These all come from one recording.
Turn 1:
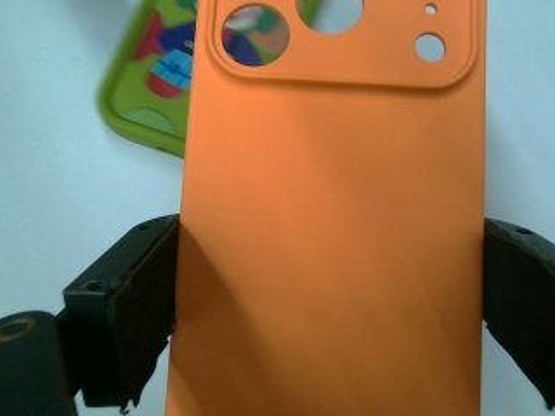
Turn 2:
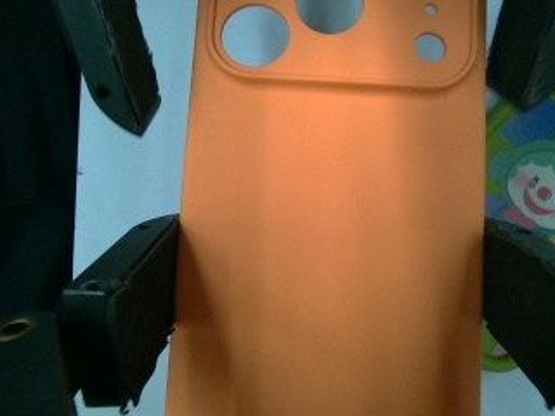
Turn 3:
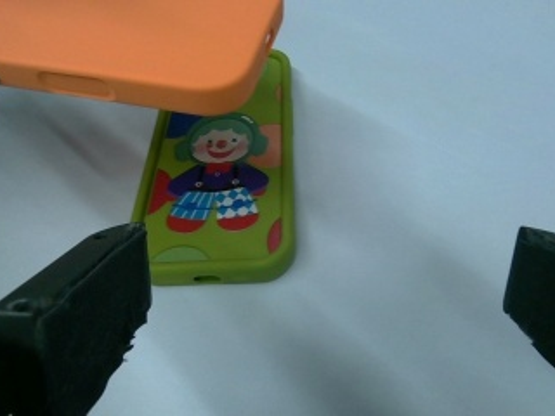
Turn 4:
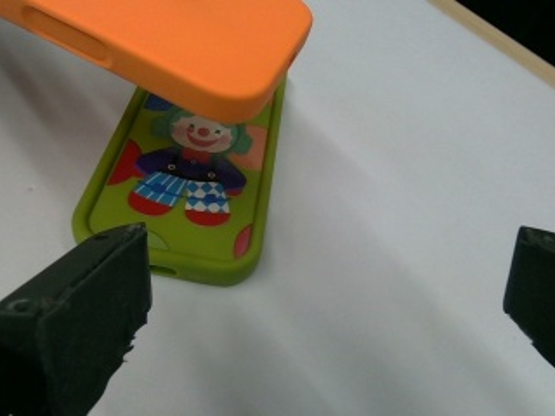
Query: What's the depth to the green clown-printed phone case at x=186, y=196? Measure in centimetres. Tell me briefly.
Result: About 16.4 centimetres.
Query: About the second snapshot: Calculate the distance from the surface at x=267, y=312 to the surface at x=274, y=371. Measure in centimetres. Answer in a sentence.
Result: It's about 1.2 centimetres.
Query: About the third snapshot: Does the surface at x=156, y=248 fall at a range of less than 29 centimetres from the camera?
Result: yes
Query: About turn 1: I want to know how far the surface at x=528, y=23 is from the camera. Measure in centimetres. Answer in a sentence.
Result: It's about 17.7 centimetres away.
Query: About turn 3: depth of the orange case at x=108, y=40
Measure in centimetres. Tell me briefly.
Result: Depth: 12.9 centimetres.
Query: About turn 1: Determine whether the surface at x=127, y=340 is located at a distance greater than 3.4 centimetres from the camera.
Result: yes
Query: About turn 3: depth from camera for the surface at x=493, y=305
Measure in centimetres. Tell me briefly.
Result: Somewhere near 14.7 centimetres.
